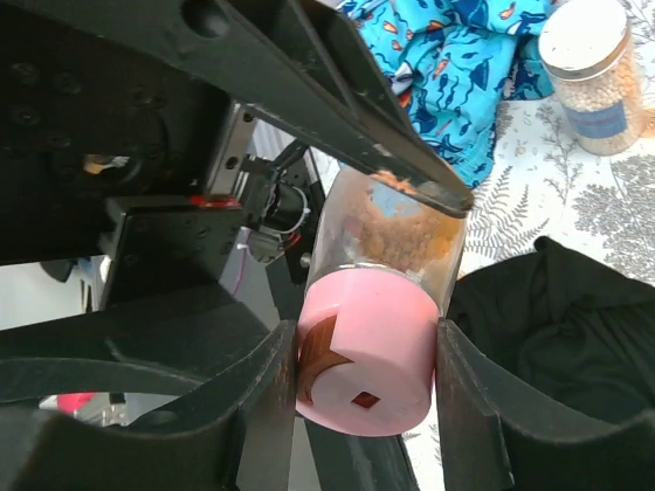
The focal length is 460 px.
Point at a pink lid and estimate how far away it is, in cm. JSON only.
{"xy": [376, 393], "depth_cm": 13.3}
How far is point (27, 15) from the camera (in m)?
0.10
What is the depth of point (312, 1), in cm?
13.7
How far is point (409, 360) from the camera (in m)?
0.13
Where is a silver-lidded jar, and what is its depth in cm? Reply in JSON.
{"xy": [586, 45], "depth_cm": 30.8}
